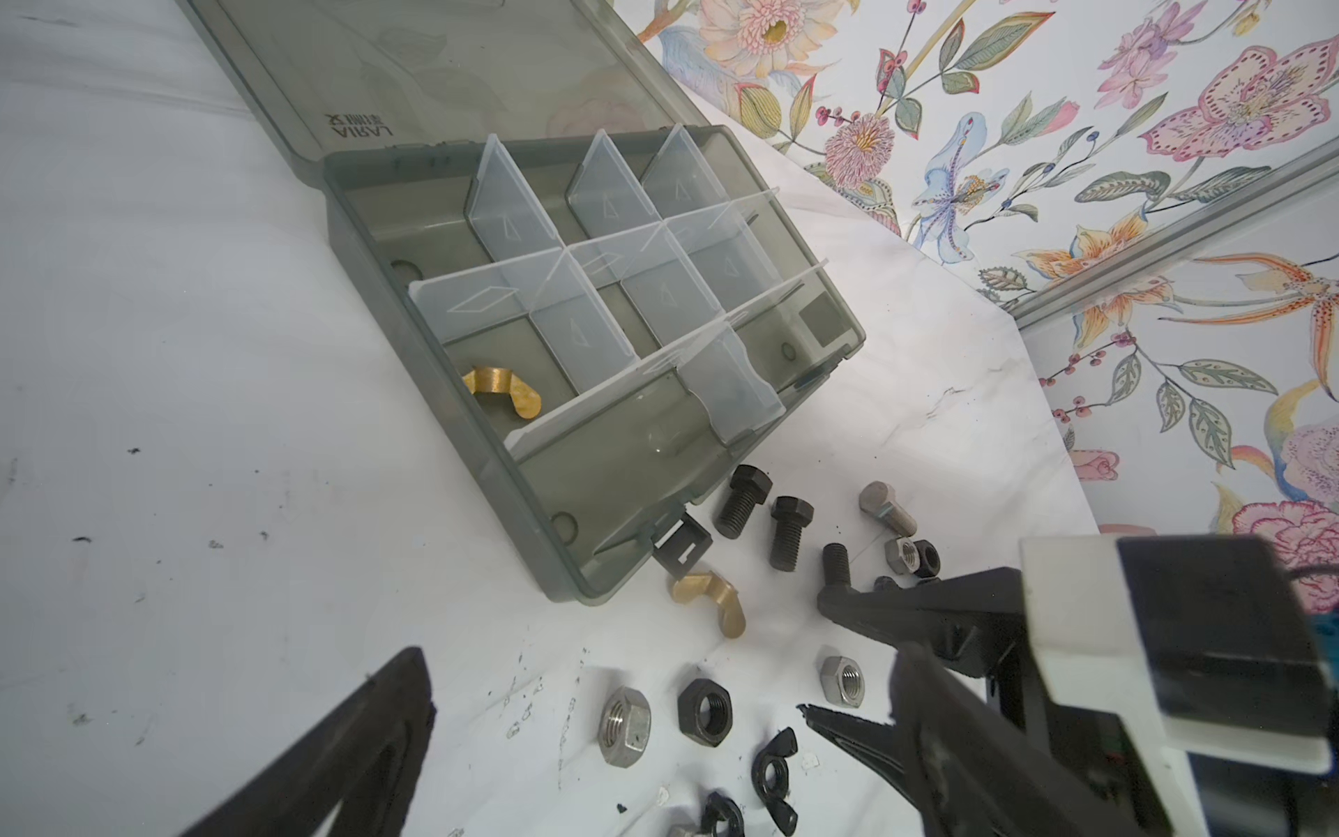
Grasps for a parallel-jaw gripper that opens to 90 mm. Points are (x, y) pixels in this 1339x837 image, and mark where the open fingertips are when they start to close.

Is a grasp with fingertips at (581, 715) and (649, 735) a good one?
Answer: Yes

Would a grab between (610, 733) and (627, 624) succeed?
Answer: No

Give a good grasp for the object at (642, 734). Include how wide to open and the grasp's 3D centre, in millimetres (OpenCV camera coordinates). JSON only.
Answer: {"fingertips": [[606, 790], [624, 668]], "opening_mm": 42, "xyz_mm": [-20, 131, 205]}

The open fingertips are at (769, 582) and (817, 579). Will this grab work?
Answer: No

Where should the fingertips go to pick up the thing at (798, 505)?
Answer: [[757, 525], [805, 548]]

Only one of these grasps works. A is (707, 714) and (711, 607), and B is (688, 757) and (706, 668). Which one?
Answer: B

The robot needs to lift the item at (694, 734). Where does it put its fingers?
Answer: [[697, 774], [702, 654]]

